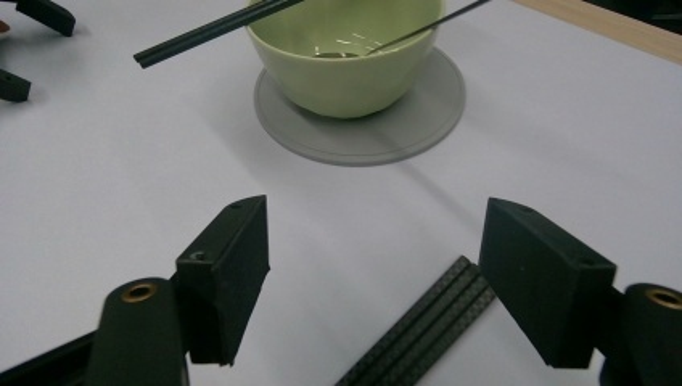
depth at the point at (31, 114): 270mm
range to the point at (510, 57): 291mm
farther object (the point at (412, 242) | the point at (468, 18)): the point at (468, 18)
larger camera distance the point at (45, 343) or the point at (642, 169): the point at (642, 169)
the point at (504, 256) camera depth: 88mm
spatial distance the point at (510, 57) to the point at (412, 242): 199mm
